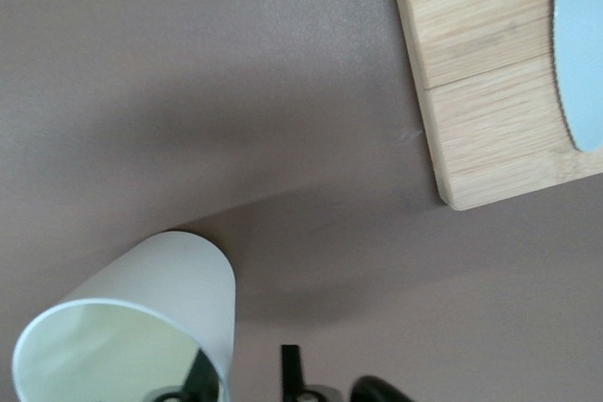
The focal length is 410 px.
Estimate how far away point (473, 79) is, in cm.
16.1
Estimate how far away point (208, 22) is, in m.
0.171
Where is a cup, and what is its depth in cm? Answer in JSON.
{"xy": [121, 342], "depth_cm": 19.3}
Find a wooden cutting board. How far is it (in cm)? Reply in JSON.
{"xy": [476, 17], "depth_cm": 15.3}
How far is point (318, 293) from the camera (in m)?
0.213
